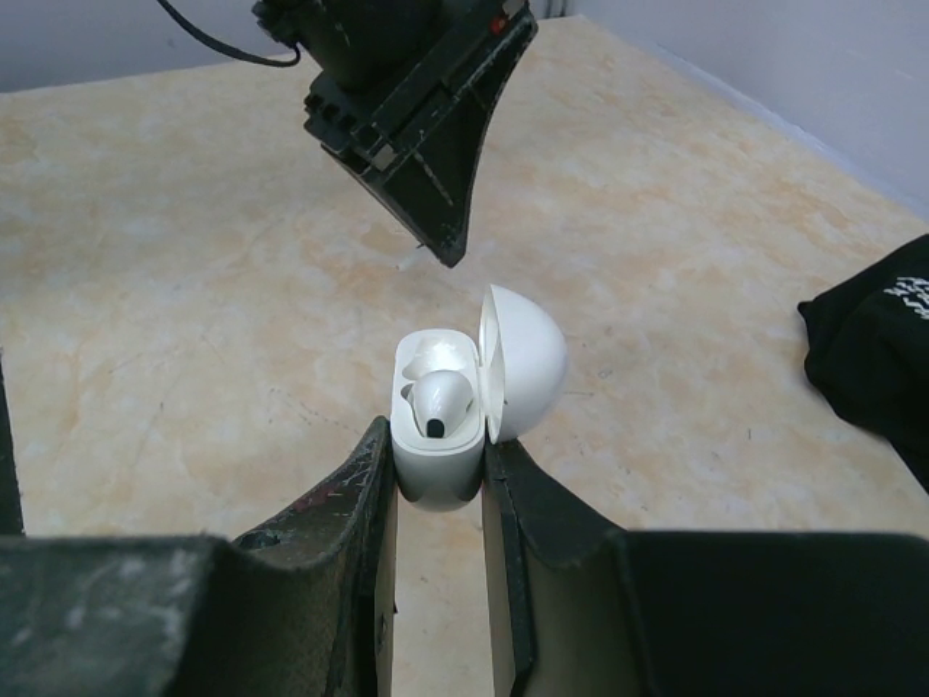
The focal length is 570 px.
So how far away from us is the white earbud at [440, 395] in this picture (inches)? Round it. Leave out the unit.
5
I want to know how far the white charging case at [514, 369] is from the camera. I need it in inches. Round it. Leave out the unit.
5
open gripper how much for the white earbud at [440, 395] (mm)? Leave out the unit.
13
